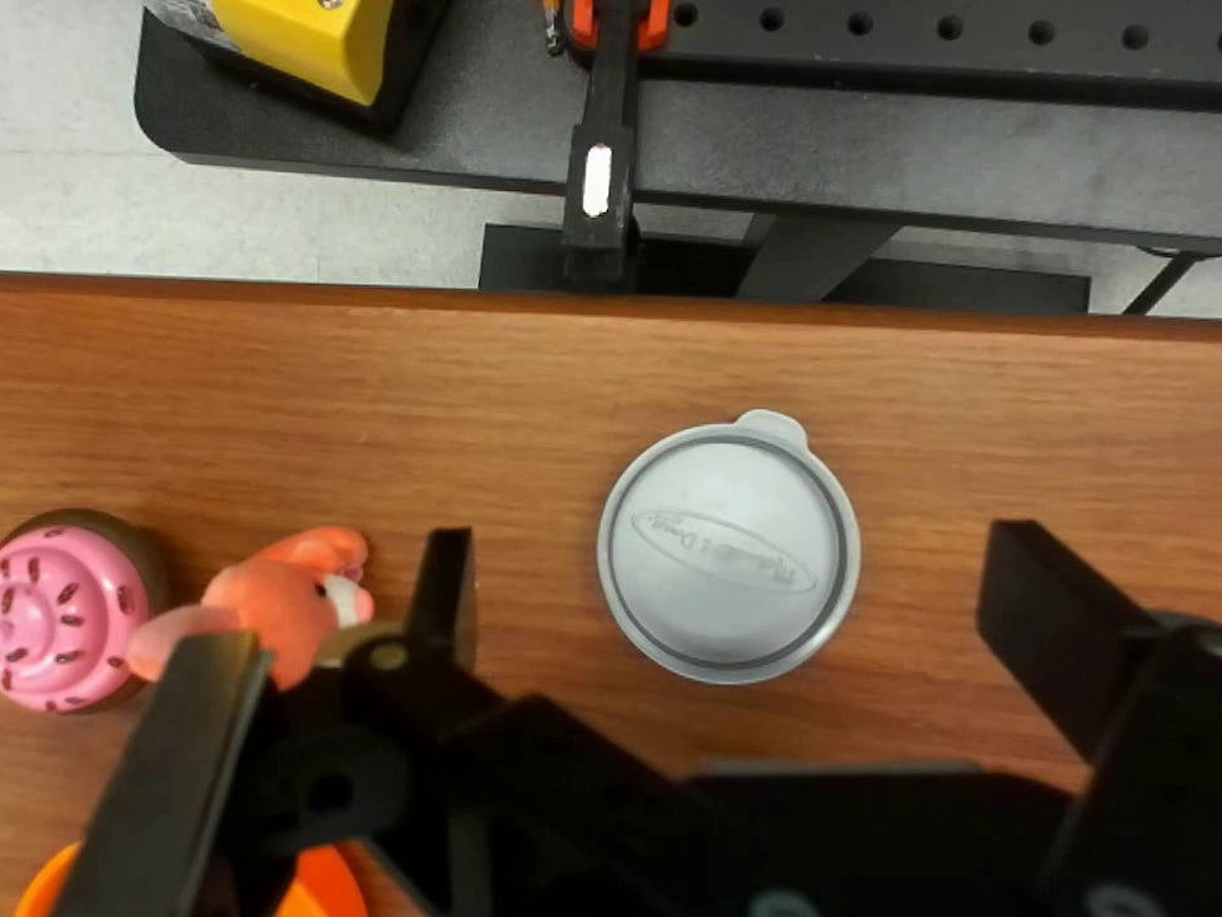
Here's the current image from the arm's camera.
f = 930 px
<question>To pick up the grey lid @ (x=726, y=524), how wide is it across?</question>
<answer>6.8 cm</answer>
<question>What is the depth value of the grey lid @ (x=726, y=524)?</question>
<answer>25.1 cm</answer>
